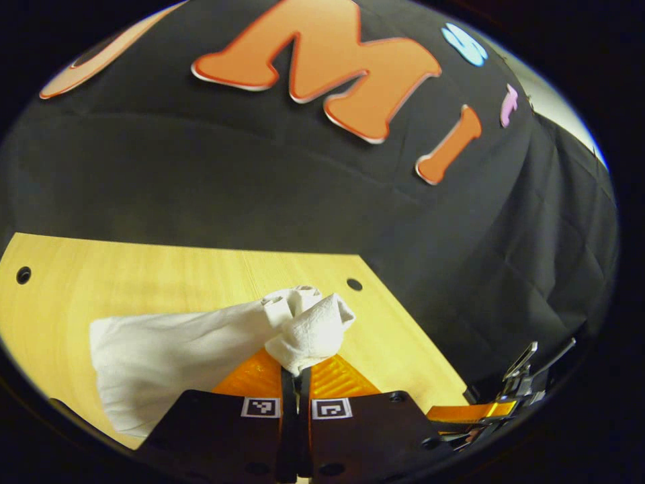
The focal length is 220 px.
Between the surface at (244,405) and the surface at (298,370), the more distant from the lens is the surface at (298,370).
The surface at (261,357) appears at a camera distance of 10 centimetres.
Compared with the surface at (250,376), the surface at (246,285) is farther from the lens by 33 centimetres.
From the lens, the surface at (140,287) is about 28 centimetres away.
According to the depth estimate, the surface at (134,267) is 30 centimetres from the camera.
